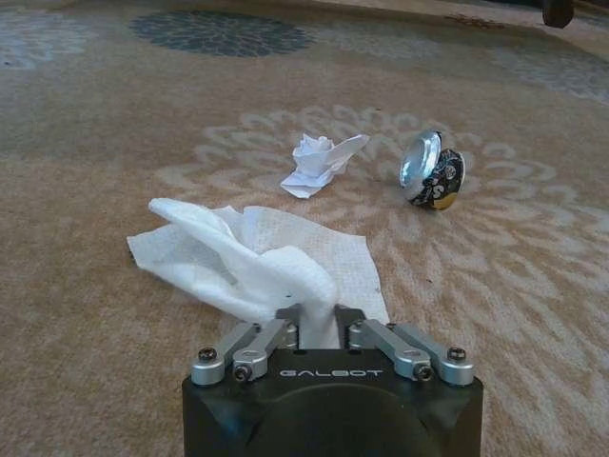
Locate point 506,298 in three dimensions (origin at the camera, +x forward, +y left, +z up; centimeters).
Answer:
(27.4, -15.4, -5.0)

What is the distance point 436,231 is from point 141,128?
33.3cm

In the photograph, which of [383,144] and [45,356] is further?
[383,144]

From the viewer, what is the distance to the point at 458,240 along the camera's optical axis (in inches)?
12.67

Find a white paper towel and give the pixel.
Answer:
[257, 262]

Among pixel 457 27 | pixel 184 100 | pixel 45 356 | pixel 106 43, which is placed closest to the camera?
pixel 45 356

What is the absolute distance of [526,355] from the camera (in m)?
0.237

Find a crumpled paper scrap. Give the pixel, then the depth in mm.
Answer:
(318, 163), 346 mm

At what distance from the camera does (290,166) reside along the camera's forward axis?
389mm

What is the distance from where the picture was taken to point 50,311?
0.226m

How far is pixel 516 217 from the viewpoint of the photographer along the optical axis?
0.359m

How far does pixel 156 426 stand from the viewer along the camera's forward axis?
18.3 centimetres

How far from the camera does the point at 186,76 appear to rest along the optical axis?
0.558 metres

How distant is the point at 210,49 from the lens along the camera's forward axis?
2.227 ft

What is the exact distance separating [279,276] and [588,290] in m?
0.251

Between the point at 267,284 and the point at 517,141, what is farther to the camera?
the point at 517,141

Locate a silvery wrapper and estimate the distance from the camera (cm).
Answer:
(430, 170), 31.7 cm

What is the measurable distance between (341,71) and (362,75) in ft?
0.123

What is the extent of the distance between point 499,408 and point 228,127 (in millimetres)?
379

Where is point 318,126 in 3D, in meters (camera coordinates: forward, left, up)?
(0.471, -0.024, 0.132)
